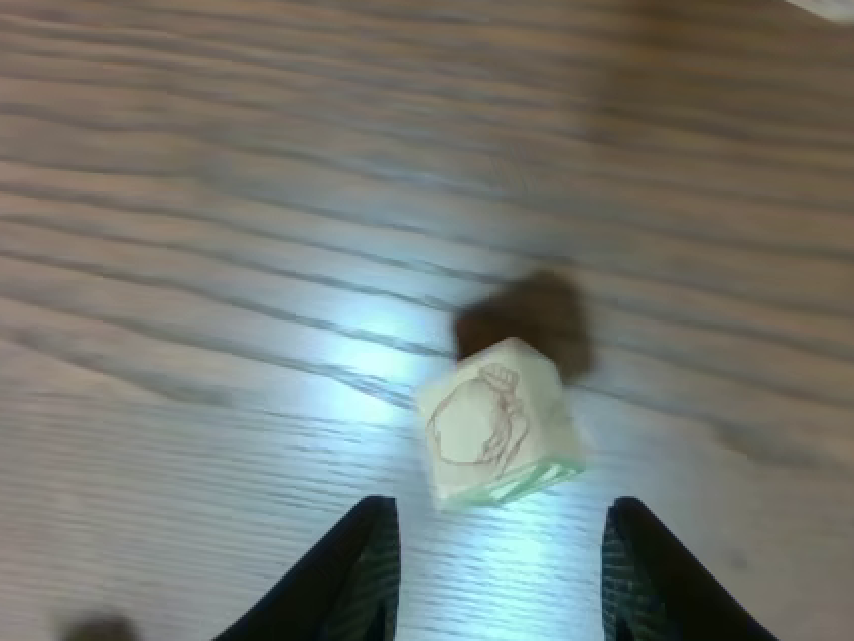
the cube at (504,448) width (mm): 37
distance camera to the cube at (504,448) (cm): 15.2
